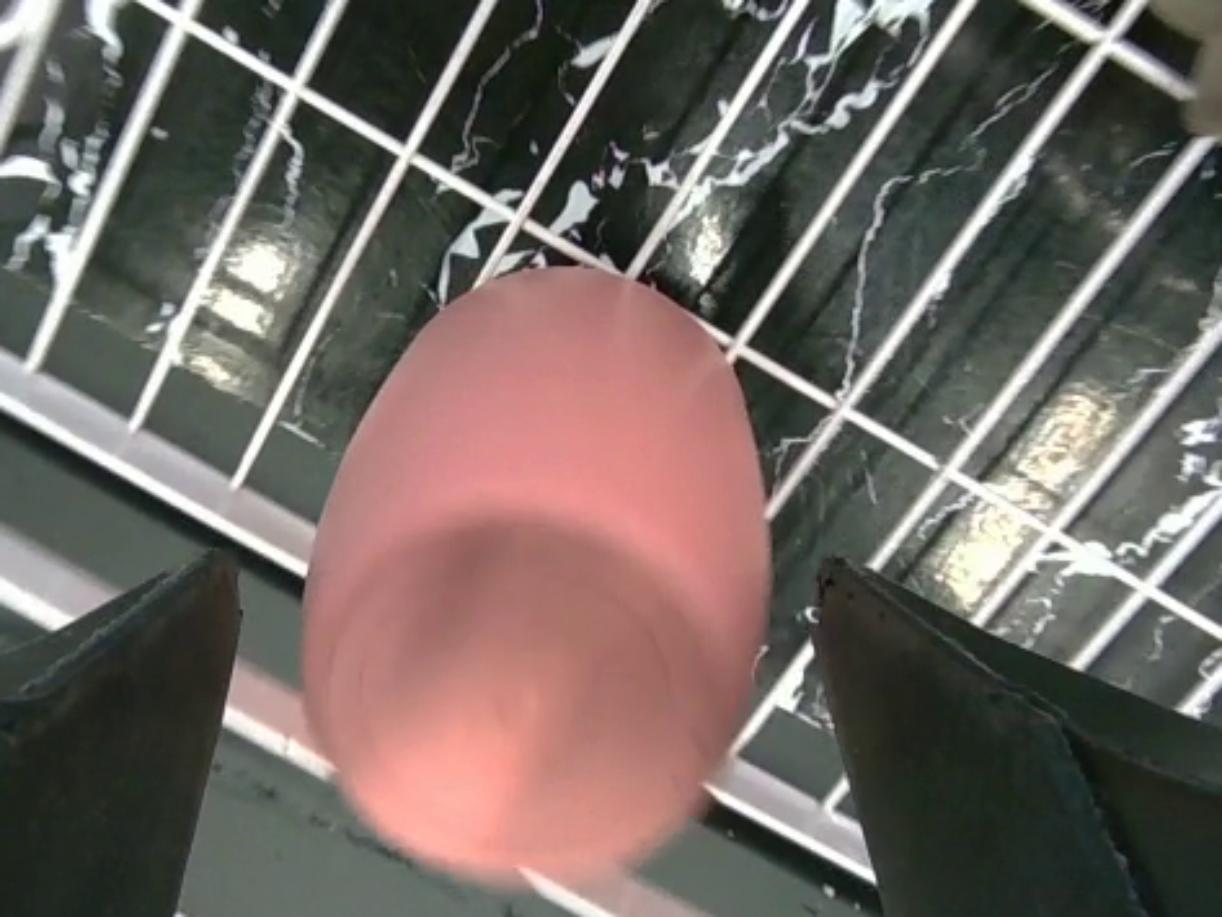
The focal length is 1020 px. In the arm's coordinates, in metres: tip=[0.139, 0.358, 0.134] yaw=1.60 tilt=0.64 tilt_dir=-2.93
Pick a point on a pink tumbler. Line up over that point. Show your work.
Pink tumbler: pixel (536, 597)
Spot straight below the gripper: (520, 587)
Offset right in the picture ≈ 0.006 m
Offset up in the picture ≈ 0.011 m
Picture right, in the arm's axes = (cos(yaw), sin(yaw)) = (cos(1.60), sin(1.60)) = (-0.029, 1.000)
Picture up, in the arm's axes = (-sin(yaw), cos(yaw)) = (-1.000, -0.029)
Move = offset right × picture right + offset up × picture up = 0.006 × (-0.029, 1.000) + 0.011 × (-1.000, -0.029) = (-0.011, 0.006) m
Goal = tip + move = (0.139, 0.358) + (-0.011, 0.006) = (0.128, 0.364) m
Length of the move = √((-0.011)² + 0.006²) = 0.013 m
Already lined up (within 0.02 m)? 0.013 < 0.02, so yes
